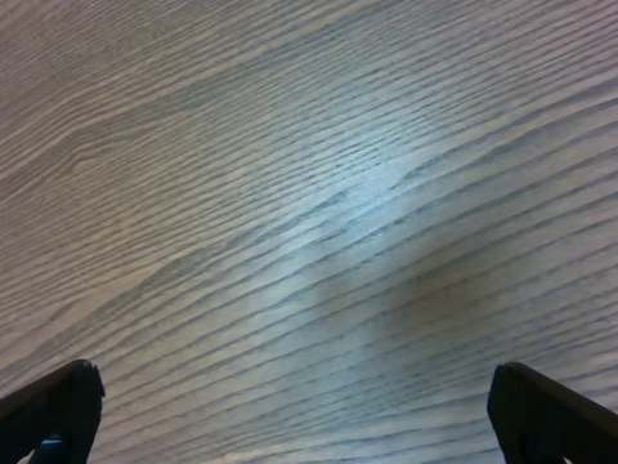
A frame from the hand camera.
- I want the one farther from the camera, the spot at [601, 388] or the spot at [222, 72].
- the spot at [222, 72]
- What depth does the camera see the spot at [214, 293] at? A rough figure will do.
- around 0.25m
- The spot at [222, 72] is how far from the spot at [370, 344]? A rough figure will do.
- around 0.18m
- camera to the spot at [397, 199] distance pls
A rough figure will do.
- around 0.22m
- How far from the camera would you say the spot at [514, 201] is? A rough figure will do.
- around 0.21m
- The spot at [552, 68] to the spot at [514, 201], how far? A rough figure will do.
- around 0.07m
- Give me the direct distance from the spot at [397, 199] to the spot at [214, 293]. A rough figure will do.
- around 0.12m
